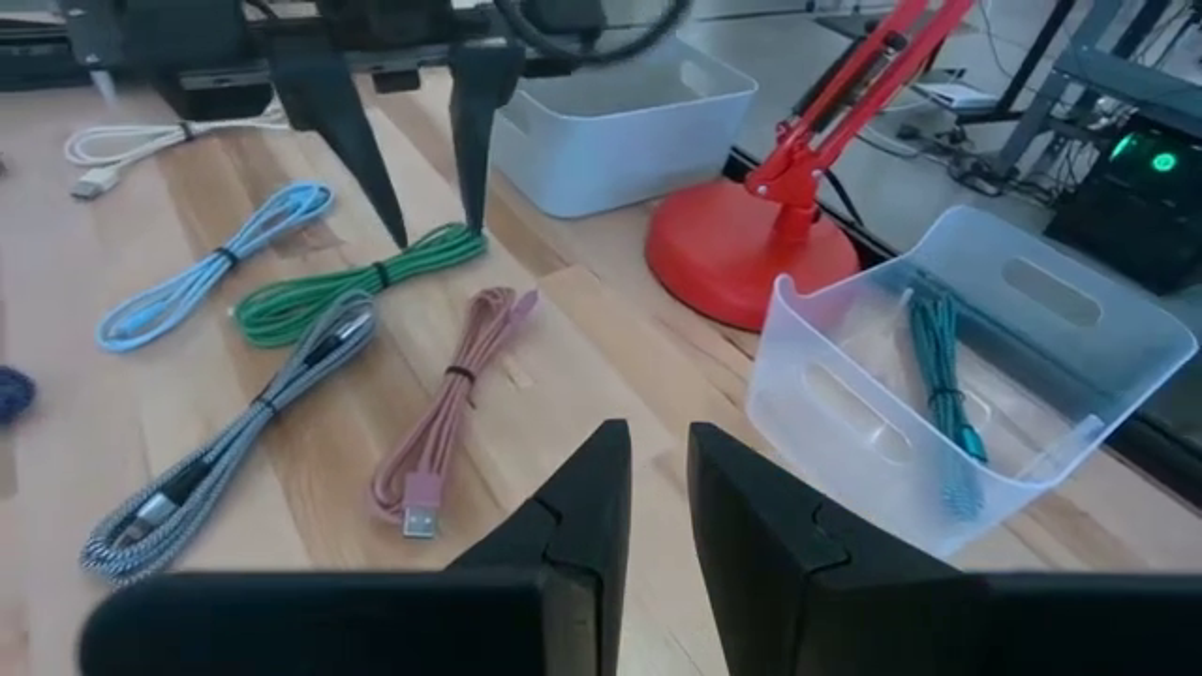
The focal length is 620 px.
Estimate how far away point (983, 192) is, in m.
2.85
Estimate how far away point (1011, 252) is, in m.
0.37
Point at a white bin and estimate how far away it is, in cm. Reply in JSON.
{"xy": [611, 134], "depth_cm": 40.4}
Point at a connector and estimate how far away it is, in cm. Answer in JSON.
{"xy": [98, 179], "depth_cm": 40.7}
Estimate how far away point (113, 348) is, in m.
0.31
